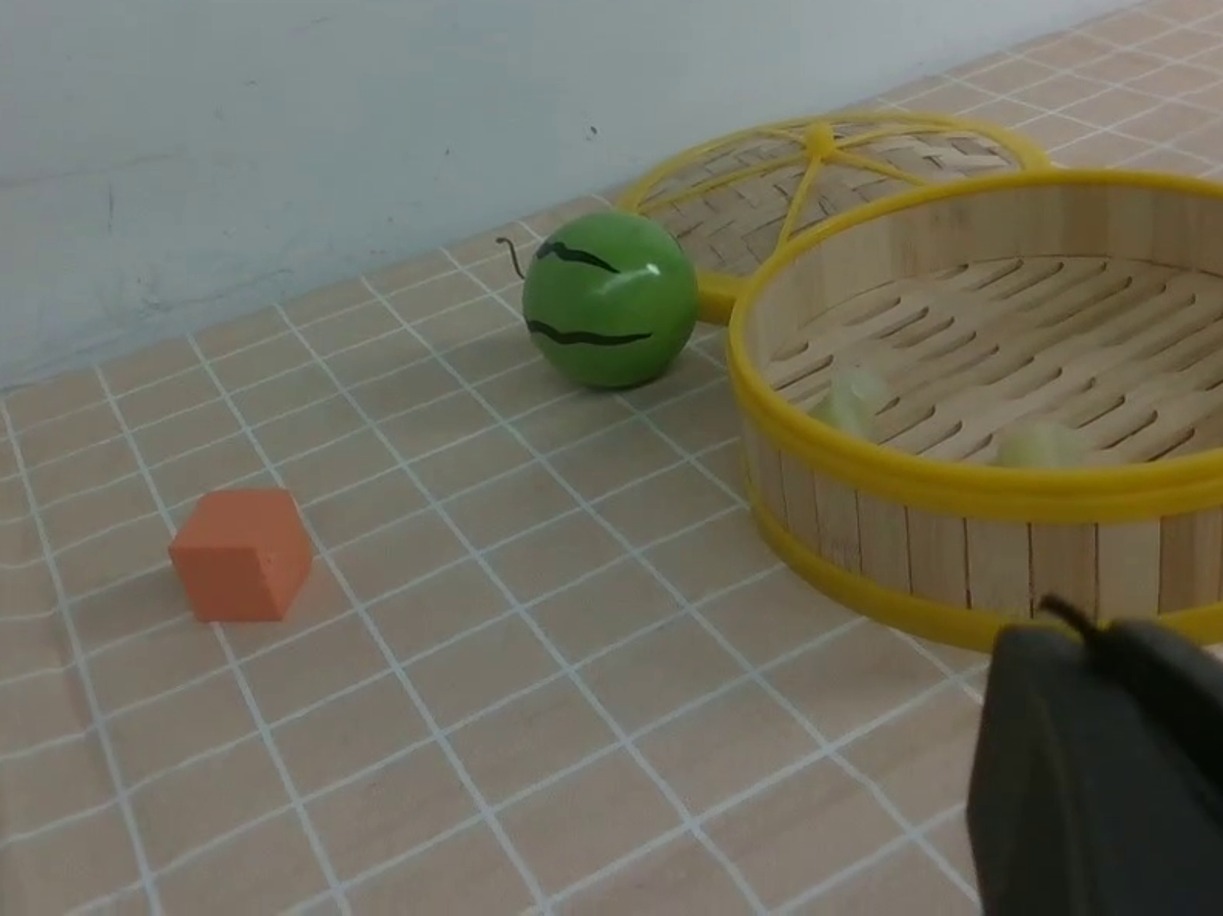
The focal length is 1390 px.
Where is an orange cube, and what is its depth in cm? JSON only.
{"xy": [241, 551], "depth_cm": 49.6}
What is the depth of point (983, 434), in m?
0.481
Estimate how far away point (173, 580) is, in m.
0.548
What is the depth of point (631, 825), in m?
0.402
